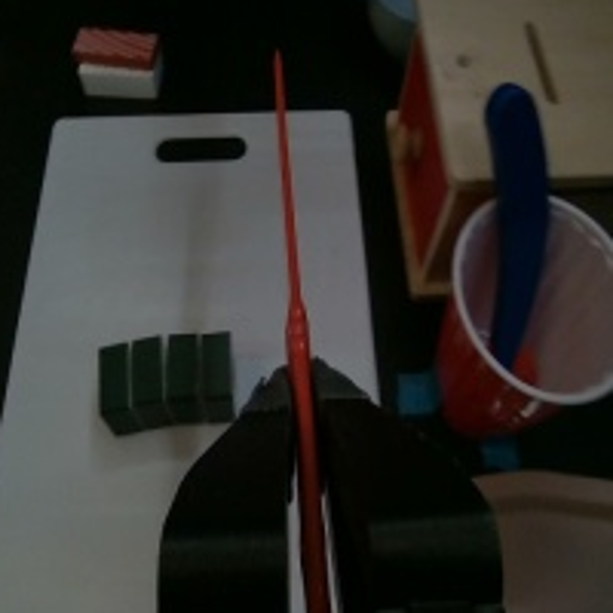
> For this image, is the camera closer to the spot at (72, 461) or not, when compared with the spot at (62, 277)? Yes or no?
Yes
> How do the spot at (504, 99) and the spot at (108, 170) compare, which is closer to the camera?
spot at (504, 99)
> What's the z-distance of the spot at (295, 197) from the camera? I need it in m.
0.403
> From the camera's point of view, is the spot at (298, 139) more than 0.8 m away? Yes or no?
No
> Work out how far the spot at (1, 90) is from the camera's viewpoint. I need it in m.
0.428
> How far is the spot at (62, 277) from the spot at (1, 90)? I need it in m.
0.175
